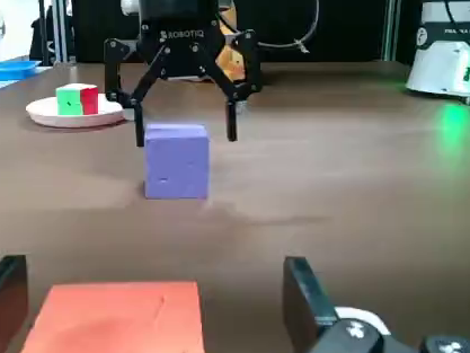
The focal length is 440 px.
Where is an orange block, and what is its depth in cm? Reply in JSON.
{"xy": [113, 331], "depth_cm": 15.7}
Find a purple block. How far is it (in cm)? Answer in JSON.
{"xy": [177, 162], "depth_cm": 41.0}
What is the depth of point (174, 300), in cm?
17.4
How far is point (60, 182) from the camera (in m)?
0.46
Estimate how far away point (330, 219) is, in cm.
37.2
